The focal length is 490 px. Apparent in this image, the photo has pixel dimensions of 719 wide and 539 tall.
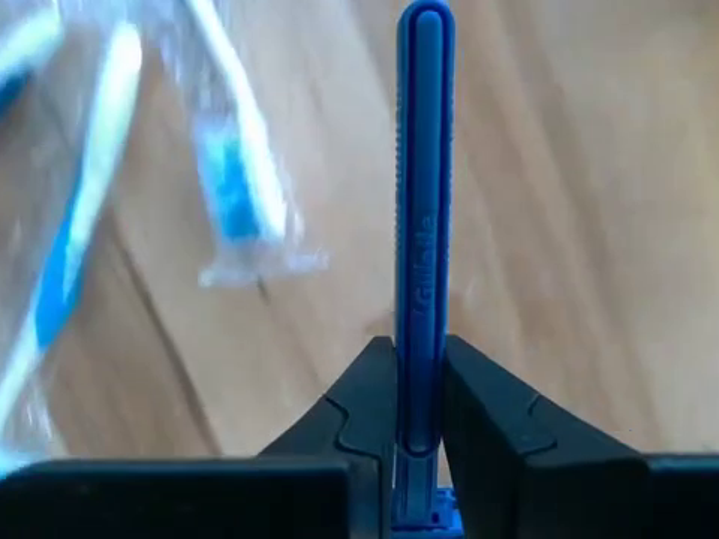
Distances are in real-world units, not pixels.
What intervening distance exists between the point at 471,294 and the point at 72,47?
0.452 feet

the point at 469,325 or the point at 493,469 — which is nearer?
the point at 493,469

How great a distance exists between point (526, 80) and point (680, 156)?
0.181 feet

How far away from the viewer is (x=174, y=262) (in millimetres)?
146

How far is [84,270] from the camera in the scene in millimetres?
145

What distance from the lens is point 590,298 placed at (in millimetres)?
150

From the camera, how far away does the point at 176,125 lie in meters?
0.145

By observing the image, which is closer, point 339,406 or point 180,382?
point 339,406

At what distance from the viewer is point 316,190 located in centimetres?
14.7

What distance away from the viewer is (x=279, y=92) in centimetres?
14.6

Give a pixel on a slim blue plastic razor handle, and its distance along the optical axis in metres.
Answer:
(424, 225), 0.083 metres

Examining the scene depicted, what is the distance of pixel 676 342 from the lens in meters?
0.152

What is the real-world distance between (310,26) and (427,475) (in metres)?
0.127

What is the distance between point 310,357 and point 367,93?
3.20 inches

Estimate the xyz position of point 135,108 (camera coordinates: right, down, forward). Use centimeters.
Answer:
(-6.5, -4.7, 14.4)

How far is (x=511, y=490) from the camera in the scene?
0.061 meters

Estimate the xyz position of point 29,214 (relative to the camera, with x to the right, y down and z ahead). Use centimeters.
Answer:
(-9.6, -1.6, 14.4)
